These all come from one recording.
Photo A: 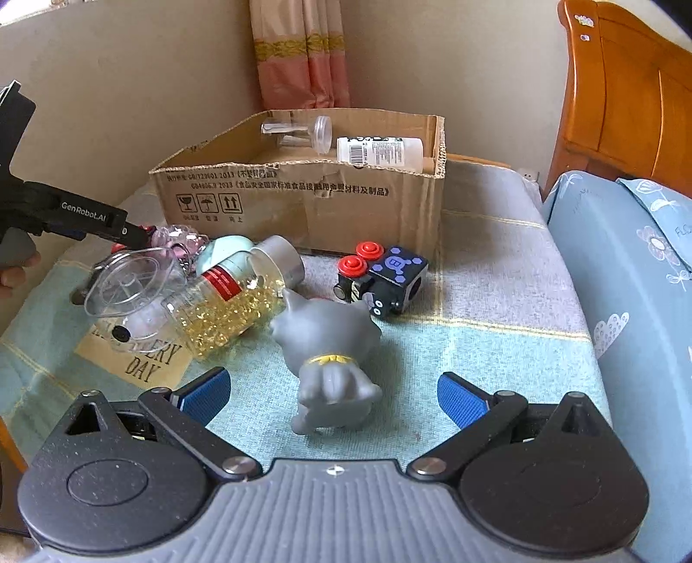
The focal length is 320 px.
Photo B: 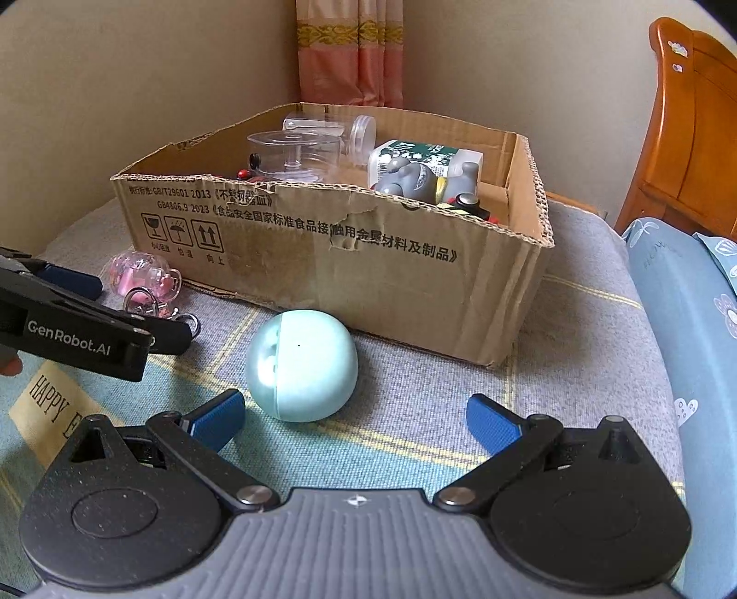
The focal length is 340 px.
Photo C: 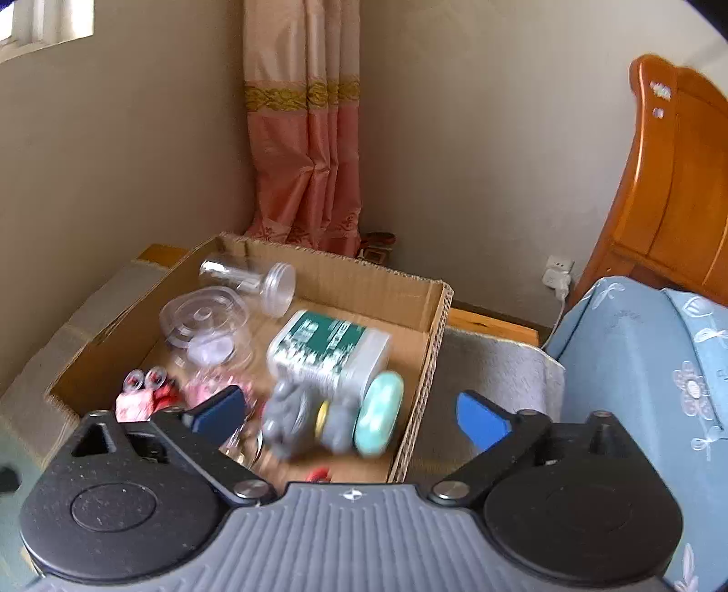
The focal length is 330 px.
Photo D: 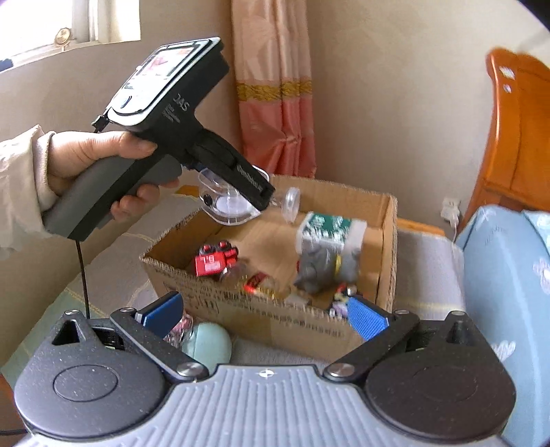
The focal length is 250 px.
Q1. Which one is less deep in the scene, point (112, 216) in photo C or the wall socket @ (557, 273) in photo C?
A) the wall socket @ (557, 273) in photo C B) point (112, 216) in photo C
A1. B

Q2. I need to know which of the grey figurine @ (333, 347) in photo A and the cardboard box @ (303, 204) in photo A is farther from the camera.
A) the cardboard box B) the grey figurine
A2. A

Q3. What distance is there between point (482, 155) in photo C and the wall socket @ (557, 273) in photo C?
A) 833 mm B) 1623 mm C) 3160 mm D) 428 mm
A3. D

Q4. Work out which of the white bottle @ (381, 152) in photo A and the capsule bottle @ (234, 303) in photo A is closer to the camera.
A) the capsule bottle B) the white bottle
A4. A

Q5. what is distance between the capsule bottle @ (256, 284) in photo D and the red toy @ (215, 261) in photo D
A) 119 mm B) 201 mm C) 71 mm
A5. C

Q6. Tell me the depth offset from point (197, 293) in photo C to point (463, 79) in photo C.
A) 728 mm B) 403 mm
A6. B

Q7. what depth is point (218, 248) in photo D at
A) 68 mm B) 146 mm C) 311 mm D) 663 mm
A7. C

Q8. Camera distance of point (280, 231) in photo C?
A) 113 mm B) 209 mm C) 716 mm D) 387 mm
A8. C

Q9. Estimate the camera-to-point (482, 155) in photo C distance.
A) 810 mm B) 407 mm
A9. A

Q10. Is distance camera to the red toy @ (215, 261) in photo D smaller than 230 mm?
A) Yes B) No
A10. B

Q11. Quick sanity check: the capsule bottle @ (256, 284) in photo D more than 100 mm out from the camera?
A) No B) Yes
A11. B

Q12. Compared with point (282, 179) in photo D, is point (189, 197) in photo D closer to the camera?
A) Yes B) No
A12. B

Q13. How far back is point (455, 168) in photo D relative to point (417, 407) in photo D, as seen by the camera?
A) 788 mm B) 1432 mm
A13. A

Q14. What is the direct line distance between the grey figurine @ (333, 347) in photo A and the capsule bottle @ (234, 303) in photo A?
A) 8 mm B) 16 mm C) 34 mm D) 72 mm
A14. D

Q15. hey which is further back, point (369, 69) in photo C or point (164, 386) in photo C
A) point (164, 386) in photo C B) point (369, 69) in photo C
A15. B

